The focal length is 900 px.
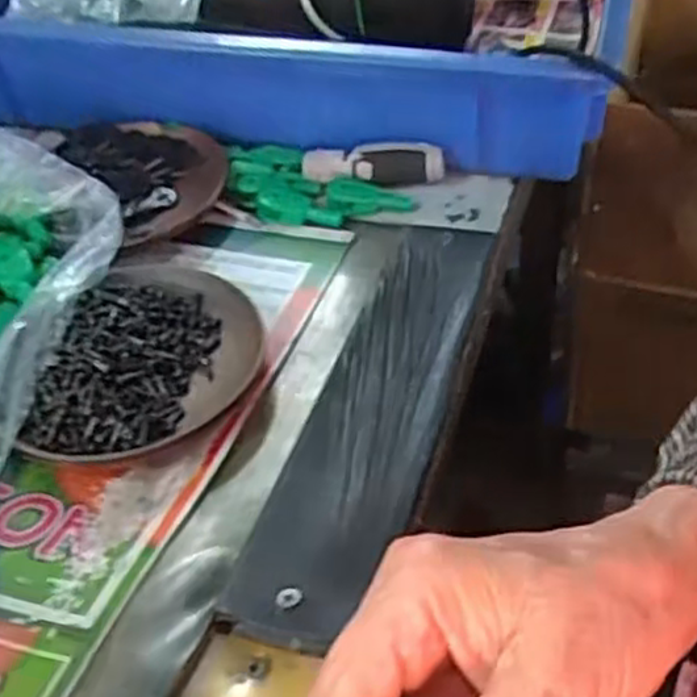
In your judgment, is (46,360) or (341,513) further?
(46,360)

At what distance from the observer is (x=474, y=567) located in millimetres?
239

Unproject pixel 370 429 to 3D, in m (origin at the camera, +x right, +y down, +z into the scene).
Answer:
(0.009, 0.031, 0.353)

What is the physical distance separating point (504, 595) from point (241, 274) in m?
0.251

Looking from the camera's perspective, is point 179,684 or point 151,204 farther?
point 151,204

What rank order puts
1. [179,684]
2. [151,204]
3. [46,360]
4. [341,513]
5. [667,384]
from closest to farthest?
[179,684] < [341,513] < [46,360] < [151,204] < [667,384]

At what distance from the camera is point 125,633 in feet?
0.978

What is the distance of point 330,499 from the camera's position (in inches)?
12.79

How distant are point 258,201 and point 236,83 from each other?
0.263 ft

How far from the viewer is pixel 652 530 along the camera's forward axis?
259mm

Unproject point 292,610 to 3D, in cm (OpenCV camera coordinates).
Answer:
(-1.8, 8.3, 29.4)

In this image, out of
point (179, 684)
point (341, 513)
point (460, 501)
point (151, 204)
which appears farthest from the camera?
point (460, 501)

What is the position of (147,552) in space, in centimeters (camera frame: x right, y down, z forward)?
(-6.9, 7.1, 32.1)

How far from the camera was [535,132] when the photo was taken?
0.467 metres

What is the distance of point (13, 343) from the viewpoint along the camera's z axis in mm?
377

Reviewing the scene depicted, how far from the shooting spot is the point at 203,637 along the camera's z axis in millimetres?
296

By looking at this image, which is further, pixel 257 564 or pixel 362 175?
pixel 362 175

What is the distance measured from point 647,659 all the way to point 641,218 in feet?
1.757

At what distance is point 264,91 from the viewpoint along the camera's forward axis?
507 mm

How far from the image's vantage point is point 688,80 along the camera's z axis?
1.014 m

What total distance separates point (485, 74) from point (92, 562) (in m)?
0.292

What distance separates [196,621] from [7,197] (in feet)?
0.814

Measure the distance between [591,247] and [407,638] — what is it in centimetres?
55.4
